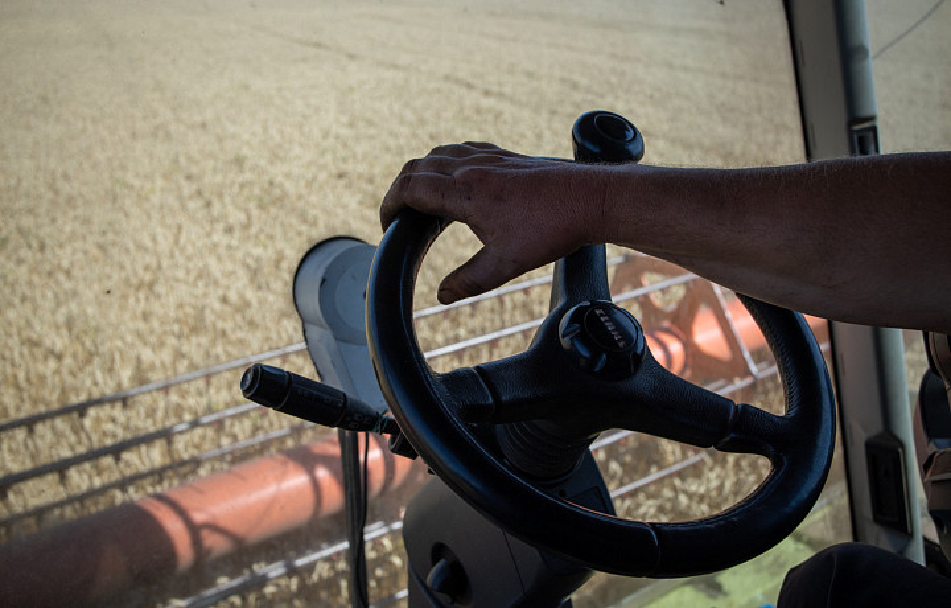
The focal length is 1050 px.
is the steering wheel spoke at [509, 389] thinner than 4 centimetres across
Yes or no? no
How much jaw opening does the control lever at [318, 403] require? 3.3 centimetres
Looking at the steering wheel center cap at [602, 339], how wide is it? 7.1 centimetres
